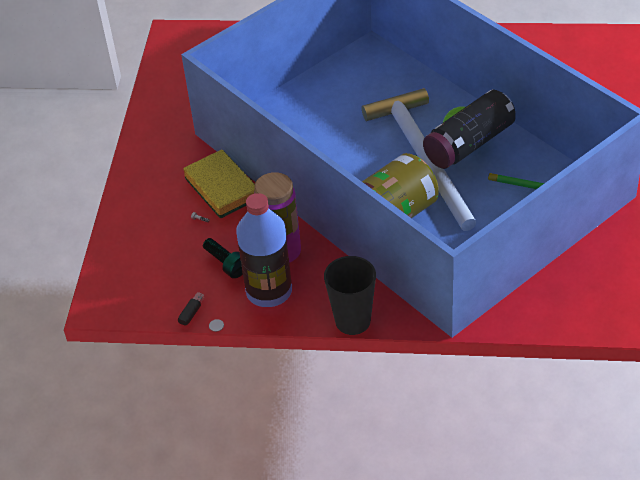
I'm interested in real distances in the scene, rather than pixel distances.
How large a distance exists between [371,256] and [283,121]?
1.226ft

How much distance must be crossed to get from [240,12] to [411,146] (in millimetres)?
1617

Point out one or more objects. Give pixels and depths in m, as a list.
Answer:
- jar [469, 129]: 2.014 m
- sponge [220, 183]: 2.078 m

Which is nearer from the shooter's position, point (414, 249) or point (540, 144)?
point (414, 249)

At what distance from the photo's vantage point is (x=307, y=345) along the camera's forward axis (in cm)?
190.0

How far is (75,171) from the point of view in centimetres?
324.7

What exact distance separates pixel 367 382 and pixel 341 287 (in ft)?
2.962

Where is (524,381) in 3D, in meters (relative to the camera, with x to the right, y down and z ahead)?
(0.423, 0.293, 2.733)

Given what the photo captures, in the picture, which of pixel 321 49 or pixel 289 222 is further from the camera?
pixel 321 49

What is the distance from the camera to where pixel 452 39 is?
217.6 centimetres

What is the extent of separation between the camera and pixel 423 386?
2.739m

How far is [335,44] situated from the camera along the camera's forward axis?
2.303 m

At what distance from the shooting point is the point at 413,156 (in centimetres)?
199.7

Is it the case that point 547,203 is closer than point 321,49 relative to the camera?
Yes

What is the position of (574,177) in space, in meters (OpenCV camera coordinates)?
(0.358, -0.088, 1.860)

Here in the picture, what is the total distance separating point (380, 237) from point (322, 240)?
159 millimetres

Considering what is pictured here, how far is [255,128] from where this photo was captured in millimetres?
2007

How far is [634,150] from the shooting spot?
1.945 m
